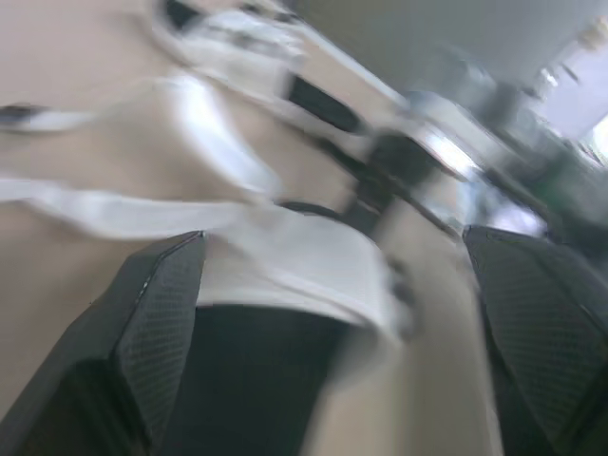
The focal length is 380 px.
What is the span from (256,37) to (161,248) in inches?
13.90

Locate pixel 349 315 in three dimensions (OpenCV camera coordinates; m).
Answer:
(0.018, 0.036, 0.152)

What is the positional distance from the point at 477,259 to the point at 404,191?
156mm

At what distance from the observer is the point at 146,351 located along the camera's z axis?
2.50 inches

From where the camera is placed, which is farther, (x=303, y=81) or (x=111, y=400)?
(x=303, y=81)

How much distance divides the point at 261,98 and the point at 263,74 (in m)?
0.024

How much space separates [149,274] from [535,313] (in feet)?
0.238

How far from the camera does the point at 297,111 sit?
39.2cm

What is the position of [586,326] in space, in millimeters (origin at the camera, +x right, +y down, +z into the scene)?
(45, 16, 58)

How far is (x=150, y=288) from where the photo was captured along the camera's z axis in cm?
6.6

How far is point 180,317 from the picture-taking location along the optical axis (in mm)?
81

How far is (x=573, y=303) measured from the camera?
0.061 meters

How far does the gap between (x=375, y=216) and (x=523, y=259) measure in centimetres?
17.8

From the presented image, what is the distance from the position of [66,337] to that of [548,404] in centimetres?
8.4

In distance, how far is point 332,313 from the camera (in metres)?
0.148

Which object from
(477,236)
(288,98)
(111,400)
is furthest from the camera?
(288,98)

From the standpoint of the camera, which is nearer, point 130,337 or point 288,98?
point 130,337

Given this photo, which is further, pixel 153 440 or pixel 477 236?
pixel 477 236

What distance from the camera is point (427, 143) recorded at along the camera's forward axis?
224 mm

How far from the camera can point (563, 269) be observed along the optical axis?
68 millimetres

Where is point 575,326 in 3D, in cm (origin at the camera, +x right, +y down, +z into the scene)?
(4.4, 1.6, 6.0)

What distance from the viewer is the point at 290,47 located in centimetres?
38.5

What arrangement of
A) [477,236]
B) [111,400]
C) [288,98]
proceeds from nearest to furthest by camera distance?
1. [111,400]
2. [477,236]
3. [288,98]
